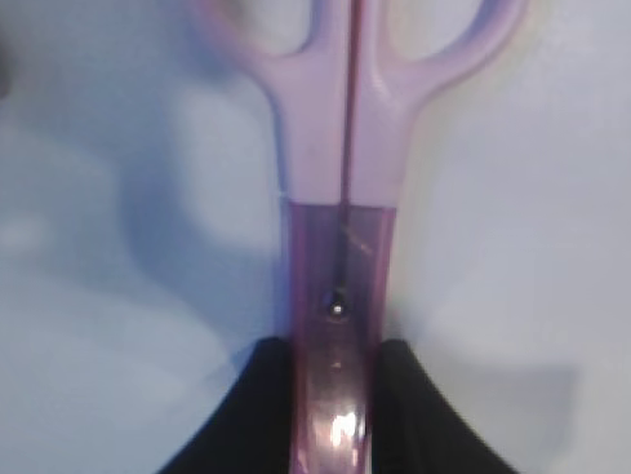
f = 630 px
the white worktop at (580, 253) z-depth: 11 centimeters
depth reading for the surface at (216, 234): 11 centimeters
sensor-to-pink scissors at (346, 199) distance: 11 centimeters
